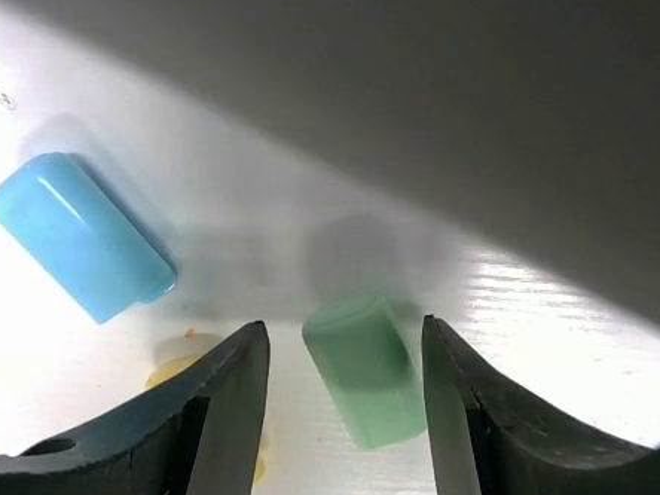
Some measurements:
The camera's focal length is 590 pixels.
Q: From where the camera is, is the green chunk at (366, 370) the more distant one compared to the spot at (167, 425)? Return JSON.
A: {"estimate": true}
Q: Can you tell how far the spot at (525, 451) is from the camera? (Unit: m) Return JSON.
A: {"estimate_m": 0.063}
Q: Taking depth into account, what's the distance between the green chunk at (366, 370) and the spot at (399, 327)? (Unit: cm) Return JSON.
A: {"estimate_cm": 2.0}
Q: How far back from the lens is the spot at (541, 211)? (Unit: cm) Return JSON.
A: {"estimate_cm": 14.4}
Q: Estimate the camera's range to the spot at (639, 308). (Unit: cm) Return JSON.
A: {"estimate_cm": 15.1}
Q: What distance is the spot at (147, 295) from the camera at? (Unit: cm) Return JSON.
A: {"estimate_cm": 14.9}
